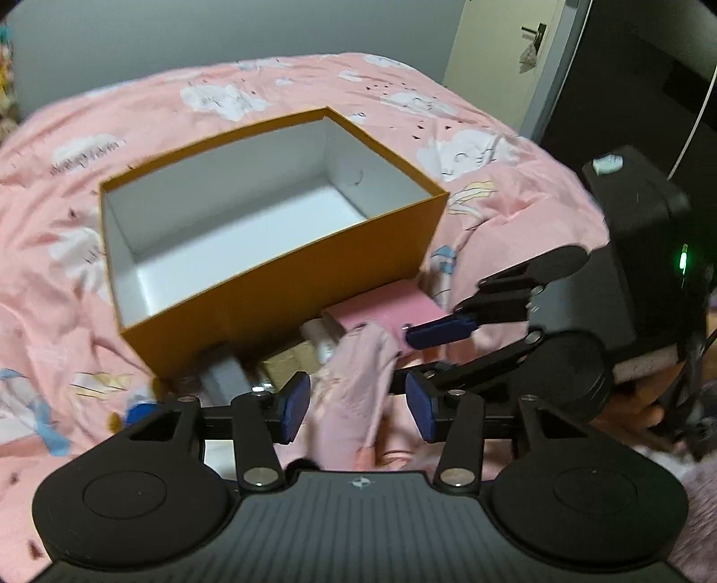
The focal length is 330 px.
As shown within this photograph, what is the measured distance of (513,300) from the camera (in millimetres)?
177

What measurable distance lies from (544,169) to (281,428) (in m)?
0.61

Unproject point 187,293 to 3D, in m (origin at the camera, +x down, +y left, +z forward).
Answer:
(0.000, 0.193, 0.328)

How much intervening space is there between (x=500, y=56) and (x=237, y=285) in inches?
86.77

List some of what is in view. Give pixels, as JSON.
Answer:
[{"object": "pink cloth", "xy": [354, 386]}]

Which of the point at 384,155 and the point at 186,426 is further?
the point at 384,155

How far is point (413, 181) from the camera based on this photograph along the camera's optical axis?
0.989ft

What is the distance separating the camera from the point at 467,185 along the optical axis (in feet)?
1.22

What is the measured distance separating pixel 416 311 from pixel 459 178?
0.634 ft

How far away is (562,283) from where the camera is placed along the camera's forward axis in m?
0.15

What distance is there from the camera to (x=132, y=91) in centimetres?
66.9

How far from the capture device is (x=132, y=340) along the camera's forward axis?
6.60 inches

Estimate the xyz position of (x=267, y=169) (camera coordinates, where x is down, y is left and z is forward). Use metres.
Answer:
(-0.161, 0.123, 0.397)

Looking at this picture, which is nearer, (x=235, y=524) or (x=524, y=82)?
(x=235, y=524)

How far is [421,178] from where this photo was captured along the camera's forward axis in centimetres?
29.2

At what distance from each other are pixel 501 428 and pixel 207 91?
0.92 m

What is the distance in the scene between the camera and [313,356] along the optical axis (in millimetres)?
274

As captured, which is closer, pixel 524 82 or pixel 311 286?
pixel 311 286
